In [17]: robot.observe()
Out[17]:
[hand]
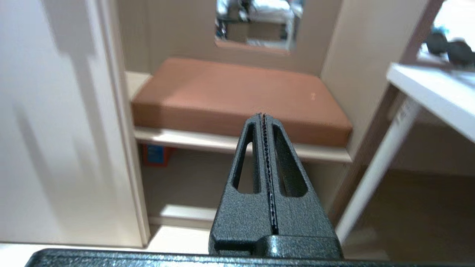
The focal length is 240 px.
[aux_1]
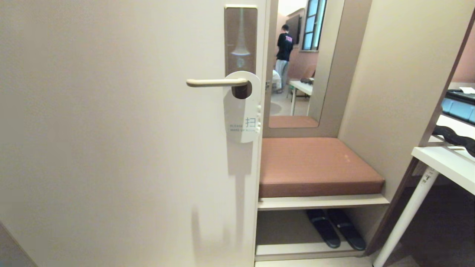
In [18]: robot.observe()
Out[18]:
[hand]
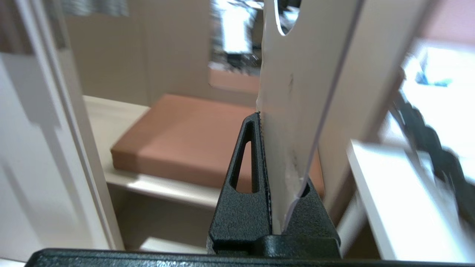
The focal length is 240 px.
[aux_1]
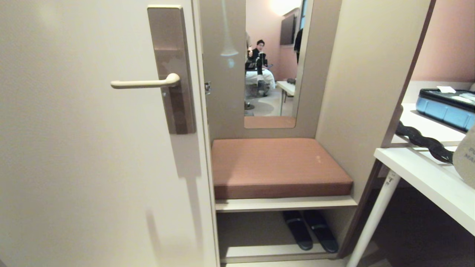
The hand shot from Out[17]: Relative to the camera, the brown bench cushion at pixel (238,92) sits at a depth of 0.83 meters.
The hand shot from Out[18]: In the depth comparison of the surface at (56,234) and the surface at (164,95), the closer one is the surface at (56,234).
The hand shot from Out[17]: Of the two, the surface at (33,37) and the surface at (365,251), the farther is the surface at (365,251).
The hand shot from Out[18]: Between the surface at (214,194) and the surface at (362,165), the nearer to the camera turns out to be the surface at (362,165).
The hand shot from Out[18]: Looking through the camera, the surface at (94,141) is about 0.60 meters away.
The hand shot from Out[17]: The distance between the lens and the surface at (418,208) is 1.18 meters.
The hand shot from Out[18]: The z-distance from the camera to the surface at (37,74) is 0.46 meters.
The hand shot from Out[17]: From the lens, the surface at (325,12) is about 0.96 meters away.
